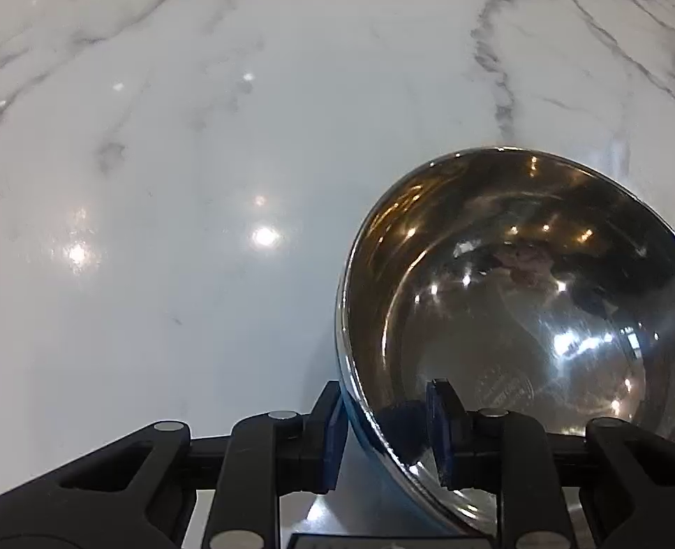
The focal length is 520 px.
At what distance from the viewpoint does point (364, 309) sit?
0.495 ft

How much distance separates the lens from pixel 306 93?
0.266m

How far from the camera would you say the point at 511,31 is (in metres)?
0.336

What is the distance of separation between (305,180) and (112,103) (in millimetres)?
116

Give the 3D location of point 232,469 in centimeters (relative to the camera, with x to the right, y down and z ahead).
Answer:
(-1.8, 3.2, 8.0)

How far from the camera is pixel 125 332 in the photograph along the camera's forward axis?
18.7 centimetres

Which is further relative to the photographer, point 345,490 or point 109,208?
point 109,208

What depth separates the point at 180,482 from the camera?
0.084 metres

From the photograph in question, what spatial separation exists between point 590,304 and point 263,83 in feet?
0.649

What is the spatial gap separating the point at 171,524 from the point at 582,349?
0.490ft

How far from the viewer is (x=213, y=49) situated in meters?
0.278

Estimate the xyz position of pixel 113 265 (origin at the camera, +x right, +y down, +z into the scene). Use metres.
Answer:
(-0.092, -0.004, 0.200)

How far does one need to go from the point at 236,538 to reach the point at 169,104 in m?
0.236

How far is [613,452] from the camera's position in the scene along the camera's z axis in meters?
0.079

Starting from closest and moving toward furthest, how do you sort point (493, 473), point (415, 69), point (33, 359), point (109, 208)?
point (493, 473)
point (33, 359)
point (109, 208)
point (415, 69)

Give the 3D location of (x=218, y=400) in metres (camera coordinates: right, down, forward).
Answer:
(-0.043, 0.045, 0.179)

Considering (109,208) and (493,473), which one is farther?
(109,208)

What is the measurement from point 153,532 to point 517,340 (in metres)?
0.143

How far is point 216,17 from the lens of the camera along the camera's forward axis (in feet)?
0.967

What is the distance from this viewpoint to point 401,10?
0.326m

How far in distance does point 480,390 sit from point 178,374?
0.350 feet

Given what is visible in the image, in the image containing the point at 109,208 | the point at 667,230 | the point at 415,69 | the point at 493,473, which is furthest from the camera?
the point at 415,69

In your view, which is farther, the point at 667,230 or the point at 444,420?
the point at 667,230
